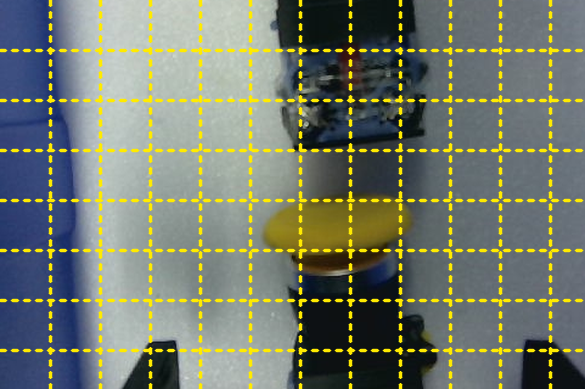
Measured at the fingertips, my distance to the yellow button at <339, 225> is 4 centimeters.
